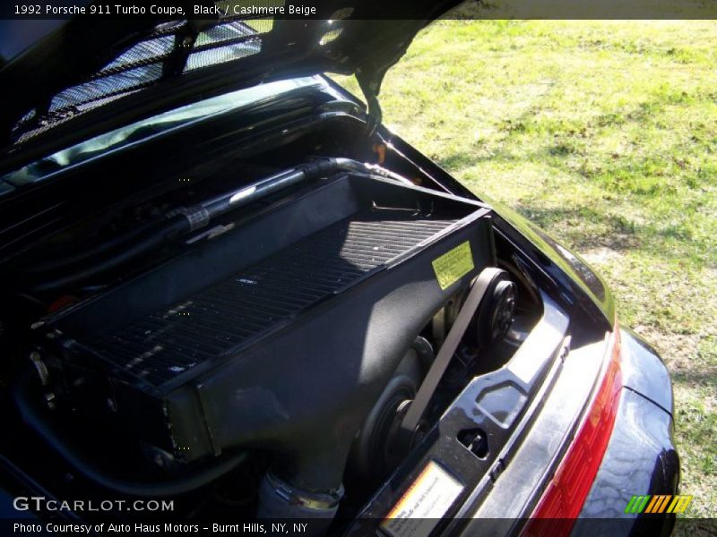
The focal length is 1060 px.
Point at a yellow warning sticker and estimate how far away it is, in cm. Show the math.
Position in the image: (453, 265)
Edges: (438, 284), (470, 243)
Span in the image = sqrt((470 - 438)**2 + (284 - 243)**2) = 52 px
Real span ~ 7.6 cm
Depth = focal length * real span / span in the image = 1060 * 7.6 / 52 = 154.9 cm
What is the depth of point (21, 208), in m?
1.491
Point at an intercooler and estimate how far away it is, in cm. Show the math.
Position in the image: (275, 321)
Edges: (78, 407), (490, 228)
Span in the image = sqrt((490 - 78)**2 + (407 - 228)**2) = 449 px
Real span ~ 60.8 cm
Depth = focal length * real span / span in the image = 1060 * 60.8 / 449 = 143.5 cm
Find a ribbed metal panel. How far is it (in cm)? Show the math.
Position in the image: (261, 294)
Edges: (116, 363), (454, 221)
Span in the image = sqrt((454 - 116)**2 + (363 - 221)**2) = 367 px
Real span ~ 51.7 cm
Depth = focal length * real span / span in the image = 1060 * 51.7 / 367 = 149.3 cm
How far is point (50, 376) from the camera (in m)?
1.419
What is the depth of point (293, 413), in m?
1.340
